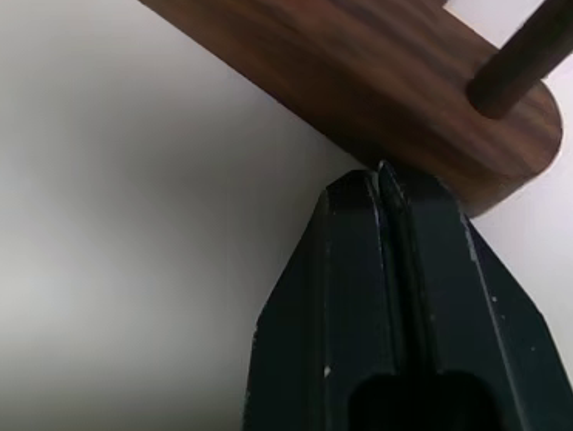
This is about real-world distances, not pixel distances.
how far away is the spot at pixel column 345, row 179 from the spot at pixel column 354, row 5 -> They're about 0.028 metres apart.
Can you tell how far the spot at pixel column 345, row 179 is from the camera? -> Approximately 0.092 metres.
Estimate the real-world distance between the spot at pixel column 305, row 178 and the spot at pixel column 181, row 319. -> Just about 0.029 metres.
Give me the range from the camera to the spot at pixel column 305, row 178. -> Depth: 0.100 metres.
